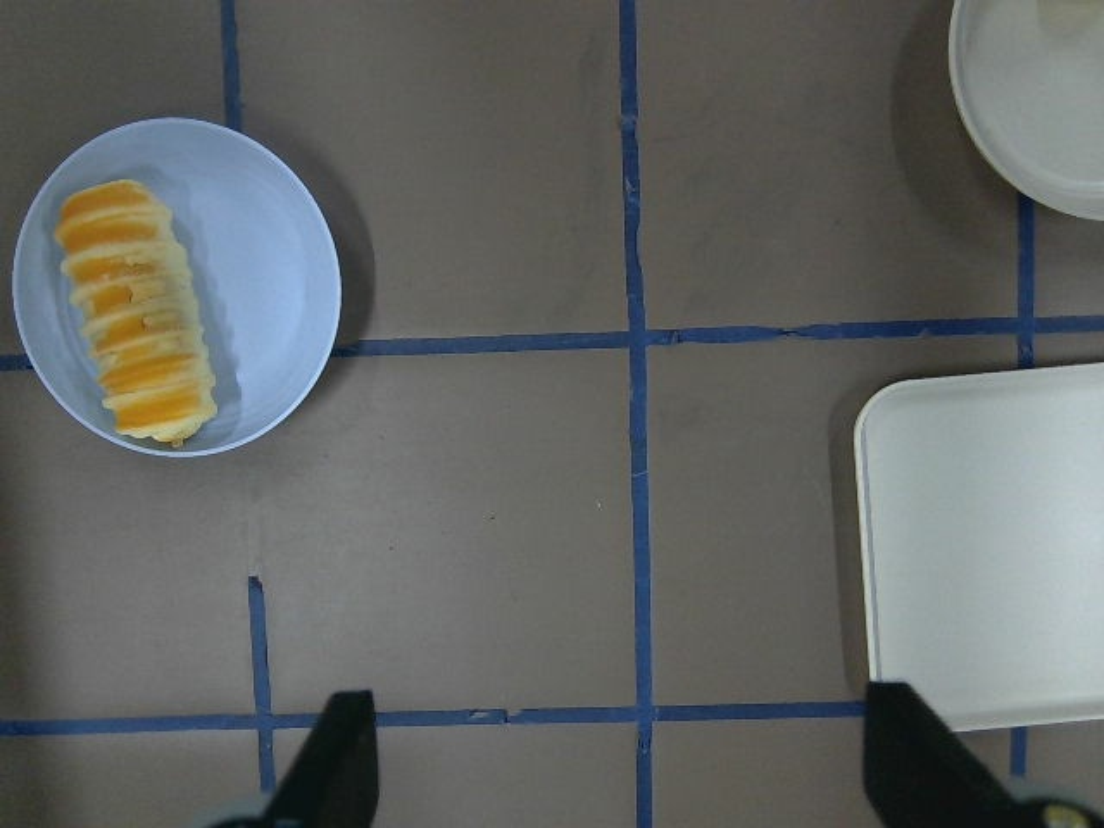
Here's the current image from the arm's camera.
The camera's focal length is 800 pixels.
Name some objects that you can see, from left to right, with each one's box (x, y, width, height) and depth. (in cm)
white round bowl: [12, 119, 328, 338], 49.6 cm
yellow bread roll: [55, 179, 162, 268], 45.7 cm
white rectangular tray: [856, 364, 248, 366], 49.1 cm
white round bowl: [949, 0, 155, 219], 46.9 cm

